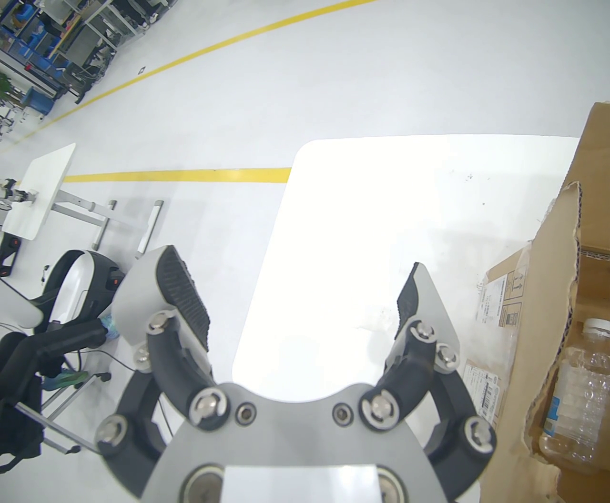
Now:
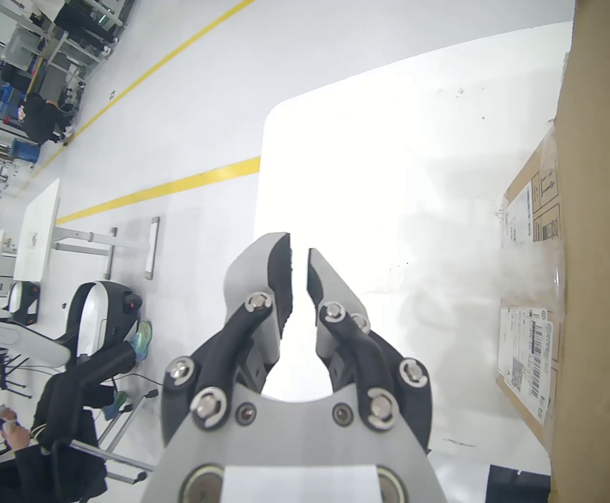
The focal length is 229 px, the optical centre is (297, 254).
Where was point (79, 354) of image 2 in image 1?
[51, 320]
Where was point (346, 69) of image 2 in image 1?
[372, 109]
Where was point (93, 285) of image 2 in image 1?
[81, 253]
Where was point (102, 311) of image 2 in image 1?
[85, 281]
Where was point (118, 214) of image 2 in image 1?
[121, 188]
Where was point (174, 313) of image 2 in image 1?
hidden
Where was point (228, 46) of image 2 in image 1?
[267, 57]
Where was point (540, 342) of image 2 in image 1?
[488, 400]
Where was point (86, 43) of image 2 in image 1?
[125, 14]
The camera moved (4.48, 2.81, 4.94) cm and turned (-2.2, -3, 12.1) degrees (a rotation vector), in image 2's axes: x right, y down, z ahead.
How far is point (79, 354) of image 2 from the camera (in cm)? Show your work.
Same point in image 1: (51, 320)
Lens distortion: too large to triangulate
Estimated depth ≈ 137.5 cm
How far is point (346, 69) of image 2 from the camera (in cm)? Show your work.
Same point in image 1: (372, 109)
Lens distortion: too large to triangulate
Estimated depth ≈ 114.6 cm
